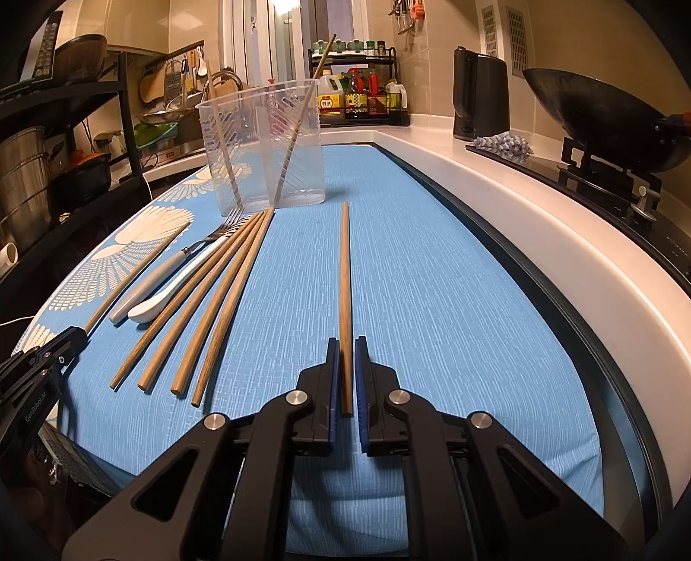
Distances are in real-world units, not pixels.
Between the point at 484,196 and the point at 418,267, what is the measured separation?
101 mm

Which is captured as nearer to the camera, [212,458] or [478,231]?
[212,458]

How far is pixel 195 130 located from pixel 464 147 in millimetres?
1312

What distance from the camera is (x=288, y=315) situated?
156mm

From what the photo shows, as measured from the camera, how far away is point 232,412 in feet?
0.34

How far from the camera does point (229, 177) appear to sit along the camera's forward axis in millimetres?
291

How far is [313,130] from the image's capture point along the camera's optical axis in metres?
0.27

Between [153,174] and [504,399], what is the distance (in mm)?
1041

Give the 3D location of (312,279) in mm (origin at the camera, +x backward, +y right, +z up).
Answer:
(-185, -23, 2)

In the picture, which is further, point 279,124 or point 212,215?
point 212,215

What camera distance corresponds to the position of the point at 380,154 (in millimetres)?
596

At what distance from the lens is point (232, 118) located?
9.58 inches

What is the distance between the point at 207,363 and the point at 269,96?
0.27 m

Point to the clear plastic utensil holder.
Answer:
[264,151]

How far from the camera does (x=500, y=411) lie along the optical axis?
95 mm

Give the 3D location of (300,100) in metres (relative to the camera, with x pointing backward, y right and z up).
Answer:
(-0.241, -0.050, 0.202)

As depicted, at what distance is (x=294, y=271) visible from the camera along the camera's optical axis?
0.633 ft

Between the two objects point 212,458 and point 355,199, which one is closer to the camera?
point 212,458
